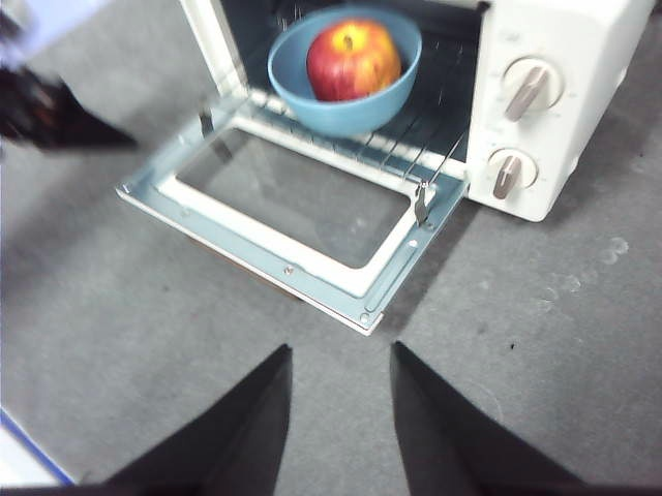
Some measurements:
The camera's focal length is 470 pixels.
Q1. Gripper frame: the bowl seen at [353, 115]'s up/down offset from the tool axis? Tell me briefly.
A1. Estimate: 3.8 cm up.

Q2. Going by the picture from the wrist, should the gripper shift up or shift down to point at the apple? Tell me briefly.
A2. In the picture, up.

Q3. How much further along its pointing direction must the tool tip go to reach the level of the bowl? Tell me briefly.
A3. Estimated 25.6 cm.

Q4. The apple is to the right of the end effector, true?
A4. yep

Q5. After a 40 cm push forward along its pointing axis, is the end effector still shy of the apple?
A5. nope

